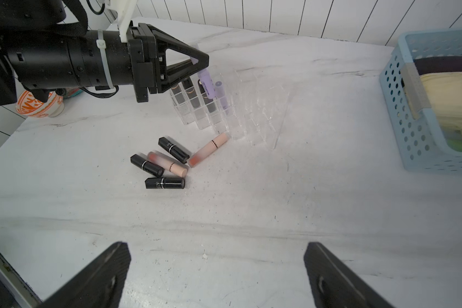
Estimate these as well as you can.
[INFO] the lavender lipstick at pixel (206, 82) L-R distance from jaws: 0.8 inches to the left
